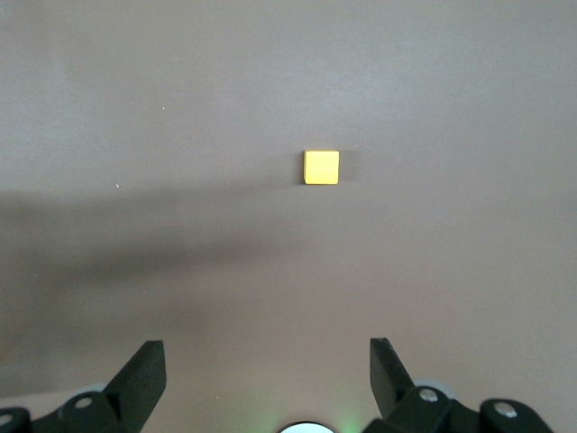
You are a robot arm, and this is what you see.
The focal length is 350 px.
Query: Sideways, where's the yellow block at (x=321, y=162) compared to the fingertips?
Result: right: 6.1 cm
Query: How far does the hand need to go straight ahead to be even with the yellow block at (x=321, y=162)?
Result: about 38.3 cm
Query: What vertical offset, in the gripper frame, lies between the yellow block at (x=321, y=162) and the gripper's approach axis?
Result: up: 10.0 cm
